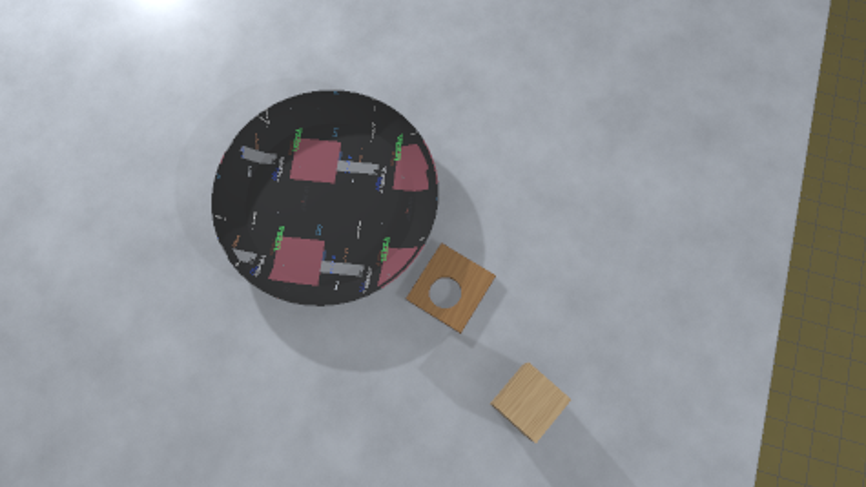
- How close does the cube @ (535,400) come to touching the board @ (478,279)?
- ~7 centimetres.
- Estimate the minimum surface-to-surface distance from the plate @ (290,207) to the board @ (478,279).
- ~2 centimetres.
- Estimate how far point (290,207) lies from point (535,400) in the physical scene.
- ~31 centimetres.
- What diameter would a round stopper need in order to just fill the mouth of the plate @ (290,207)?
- ~23 centimetres.
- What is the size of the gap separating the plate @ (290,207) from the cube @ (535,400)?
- ~14 centimetres.
